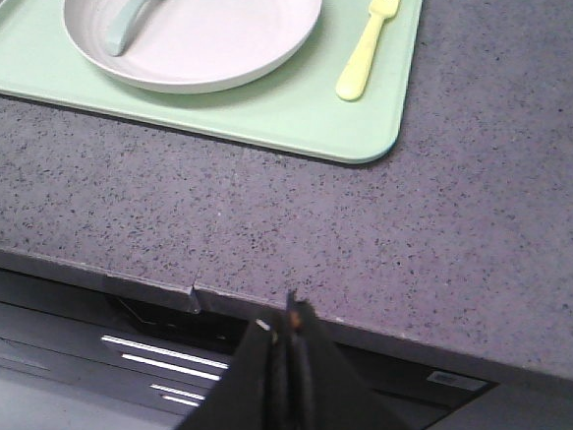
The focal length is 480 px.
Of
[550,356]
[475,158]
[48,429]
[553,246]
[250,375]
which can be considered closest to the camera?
[250,375]

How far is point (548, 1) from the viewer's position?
465mm

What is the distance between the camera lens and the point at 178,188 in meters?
0.35

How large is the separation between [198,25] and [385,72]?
17.5cm

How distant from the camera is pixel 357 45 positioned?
0.43 metres

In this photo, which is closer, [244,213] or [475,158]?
[244,213]

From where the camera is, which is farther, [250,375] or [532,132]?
[532,132]

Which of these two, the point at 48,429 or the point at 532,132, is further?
the point at 48,429

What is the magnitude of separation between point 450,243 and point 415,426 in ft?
1.31

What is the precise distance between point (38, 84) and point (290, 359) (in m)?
0.40

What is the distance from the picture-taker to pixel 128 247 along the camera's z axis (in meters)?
0.33

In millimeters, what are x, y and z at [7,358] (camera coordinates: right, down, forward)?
(-535, 275, 925)

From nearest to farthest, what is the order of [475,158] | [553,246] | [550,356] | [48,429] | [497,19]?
[550,356], [553,246], [475,158], [497,19], [48,429]

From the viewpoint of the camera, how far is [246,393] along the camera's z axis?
7.7cm

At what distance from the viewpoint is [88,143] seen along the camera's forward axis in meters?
0.37

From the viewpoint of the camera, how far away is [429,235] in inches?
13.07

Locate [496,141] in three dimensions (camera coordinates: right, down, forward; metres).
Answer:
(0.160, -0.056, 0.375)

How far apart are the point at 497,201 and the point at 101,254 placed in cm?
27.6

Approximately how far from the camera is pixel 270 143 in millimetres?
358

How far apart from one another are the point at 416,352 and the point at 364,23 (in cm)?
29.6

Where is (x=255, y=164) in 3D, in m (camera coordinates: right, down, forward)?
(-0.024, -0.038, 0.364)

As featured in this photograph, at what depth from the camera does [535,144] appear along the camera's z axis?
37.3 cm

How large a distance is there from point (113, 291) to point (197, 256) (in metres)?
0.07
